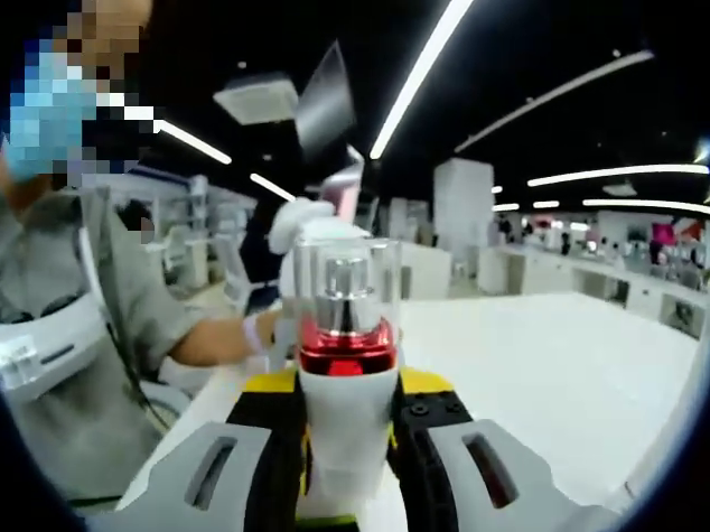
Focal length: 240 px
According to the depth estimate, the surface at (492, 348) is 0.35 m from the camera.
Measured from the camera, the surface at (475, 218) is 4.05 m away.
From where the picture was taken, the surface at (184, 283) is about 2.72 m away.
